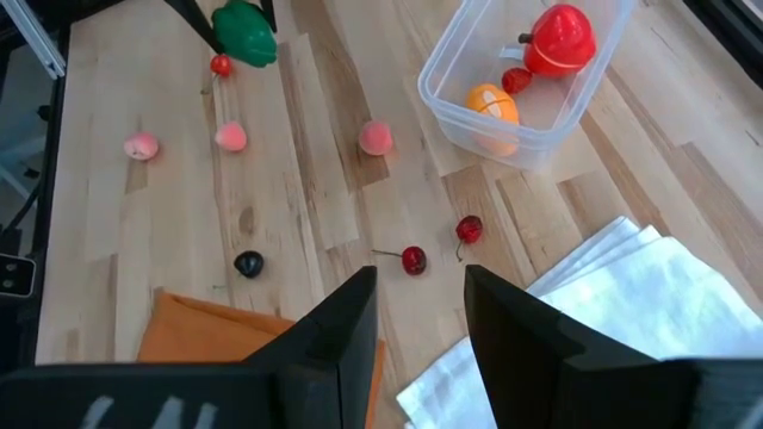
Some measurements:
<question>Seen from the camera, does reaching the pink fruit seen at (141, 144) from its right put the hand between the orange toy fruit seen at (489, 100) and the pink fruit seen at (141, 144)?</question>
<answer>yes</answer>
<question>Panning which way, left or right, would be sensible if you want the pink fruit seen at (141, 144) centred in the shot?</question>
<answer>left</answer>
